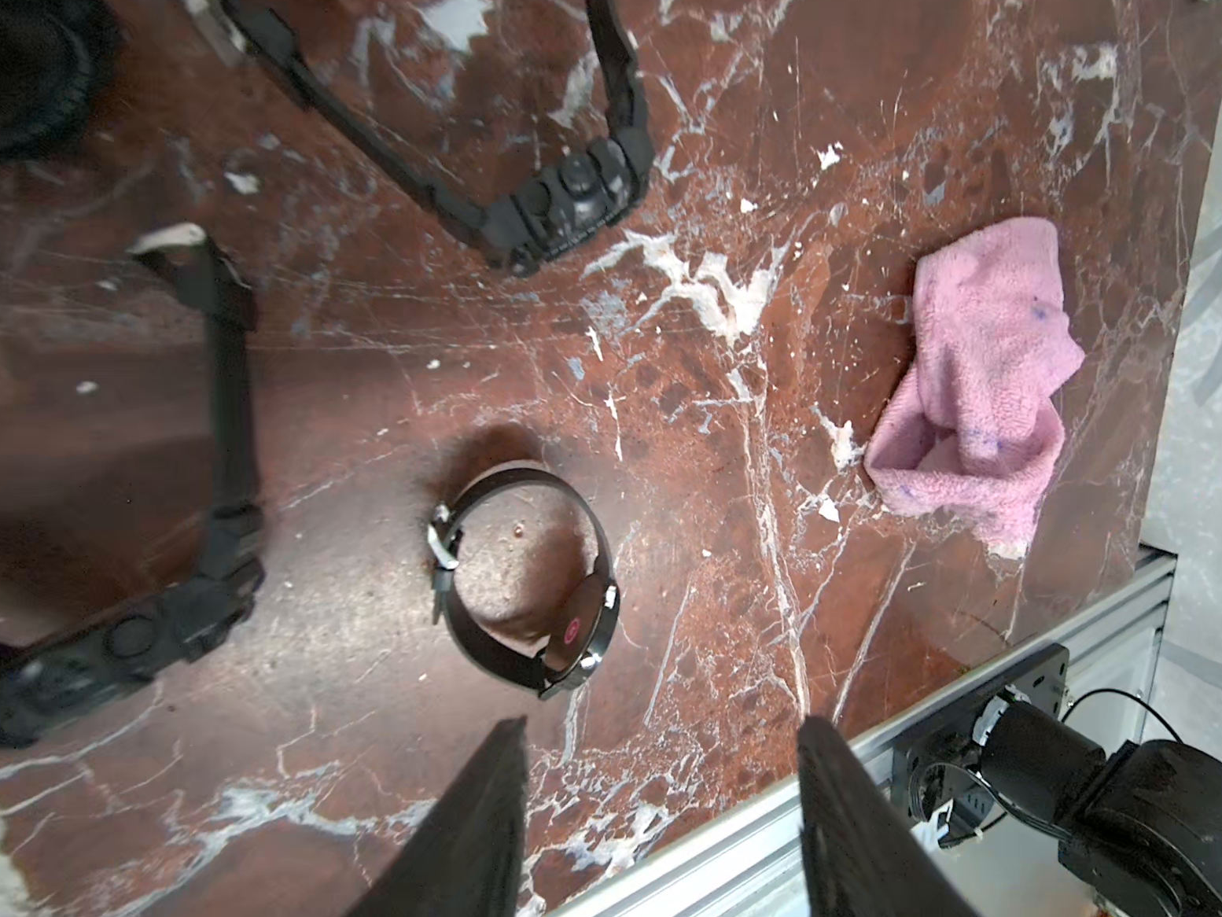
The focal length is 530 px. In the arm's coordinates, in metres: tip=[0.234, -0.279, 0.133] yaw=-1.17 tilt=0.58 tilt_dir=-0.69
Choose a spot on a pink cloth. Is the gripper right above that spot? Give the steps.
Pink cloth: pixel (969, 436)
Spot straight below the gripper: (502, 527)
Offset right in the picture ≈ 0.220 m
Offset up in the picture ≈ 0.017 m
Picture right, in the arm's axes = (cos(yaw), sin(yaw)) = (cos(-1.17), sin(-1.17)) = (0.390, -0.921)
Picture up, in the arm's axes = (-sin(yaw), cos(yaw)) = (0.921, 0.390)
Move = offset right × picture right + offset up × picture up = 0.220 × (0.390, -0.921) + 0.017 × (0.921, 0.390) = (0.101, -0.196) m
Target = tip + move = (0.234, -0.279) + (0.101, -0.196) = (0.335, -0.475) m
Distance to move = √(0.101² + (-0.196)²) = 0.220 m
Lined up (within 0.02 m)? 0.220 ≥ 0.02, so no
